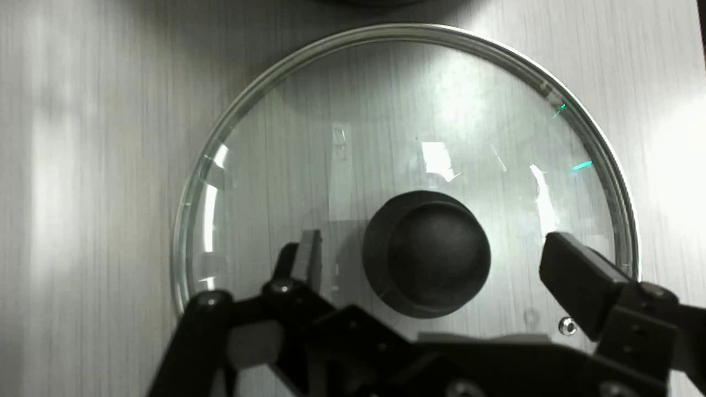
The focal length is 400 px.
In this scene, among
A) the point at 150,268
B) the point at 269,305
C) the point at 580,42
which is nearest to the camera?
the point at 269,305

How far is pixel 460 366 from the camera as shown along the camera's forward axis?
0.293 ft

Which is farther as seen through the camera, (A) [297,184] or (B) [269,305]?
(A) [297,184]

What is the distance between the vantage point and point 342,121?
0.233 m

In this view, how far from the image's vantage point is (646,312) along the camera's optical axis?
0.349ft

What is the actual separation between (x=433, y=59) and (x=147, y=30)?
167 mm

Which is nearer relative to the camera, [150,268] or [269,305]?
[269,305]

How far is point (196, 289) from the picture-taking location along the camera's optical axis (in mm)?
221

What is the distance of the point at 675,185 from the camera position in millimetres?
239

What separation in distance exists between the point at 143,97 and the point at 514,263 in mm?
231

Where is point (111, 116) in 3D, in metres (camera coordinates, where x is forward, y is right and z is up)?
(0.229, -0.137, 0.047)

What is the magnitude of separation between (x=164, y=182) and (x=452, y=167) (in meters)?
0.163

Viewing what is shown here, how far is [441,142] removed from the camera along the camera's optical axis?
0.769 feet

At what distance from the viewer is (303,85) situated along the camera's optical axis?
234 mm

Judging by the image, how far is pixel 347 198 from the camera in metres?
0.229

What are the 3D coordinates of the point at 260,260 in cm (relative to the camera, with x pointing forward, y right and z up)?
(22.4, -5.2, -3.4)

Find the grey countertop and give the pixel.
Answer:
(105, 220)

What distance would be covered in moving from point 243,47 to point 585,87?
0.204m
